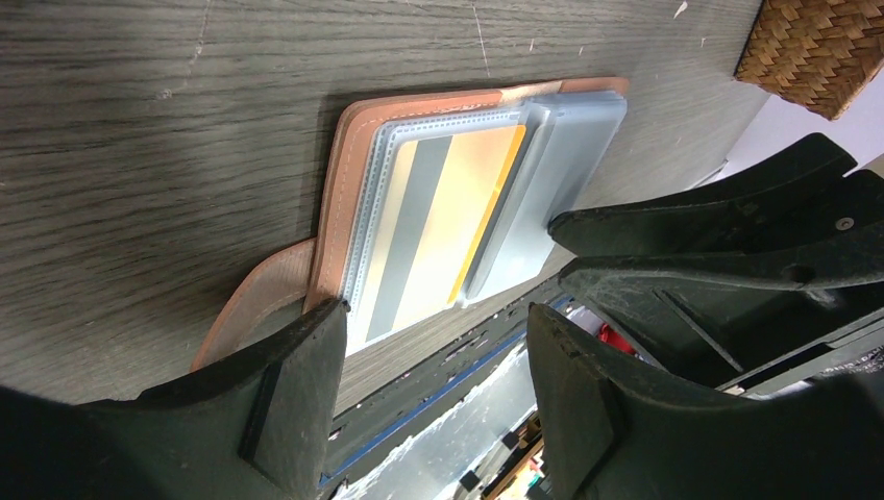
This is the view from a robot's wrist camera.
Check whether the basket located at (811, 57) sits less than 20 cm away from the jaw tips. True or false?
=> false
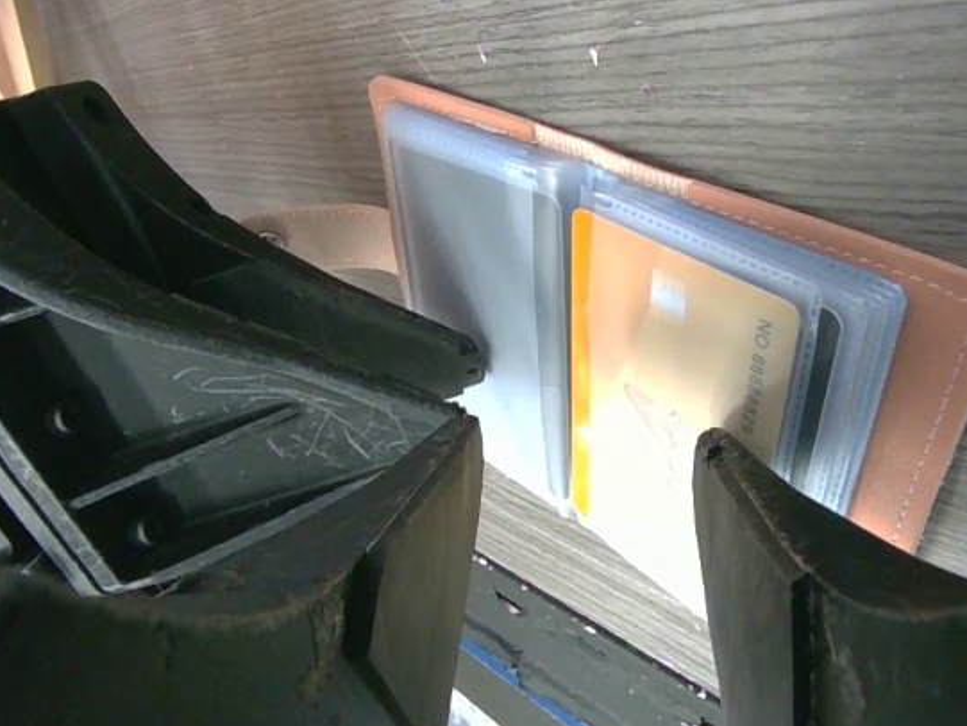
Check whether the gold card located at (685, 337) sits less than 1.7 cm away from the jaw tips. True or false?
=> false
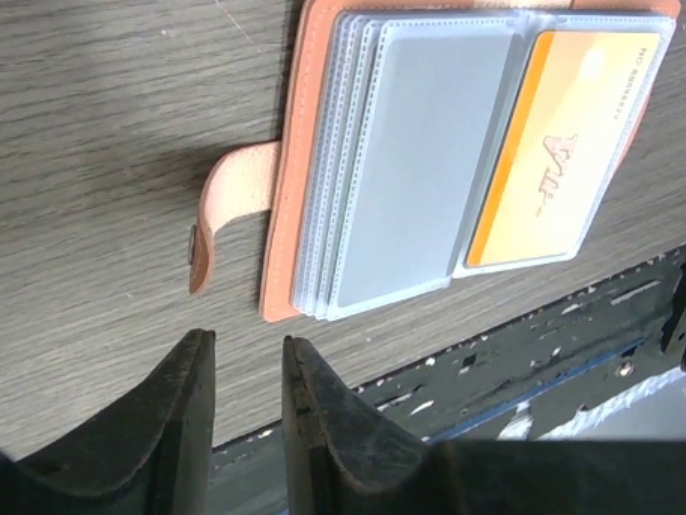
Check whether the gold-orange credit card sits less than 20 cm away from the jaw tips. True or false?
=> true
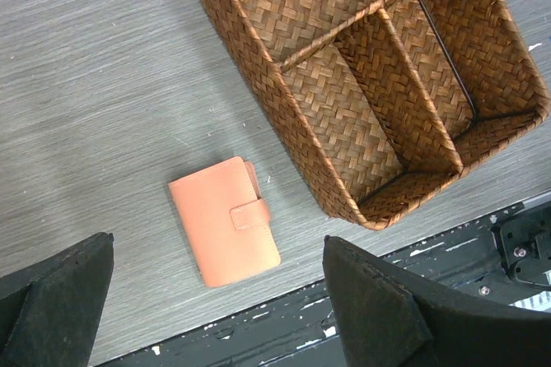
Check whether the woven basket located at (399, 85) sits less than 46 cm away from the jaw tips. True or false?
=> true
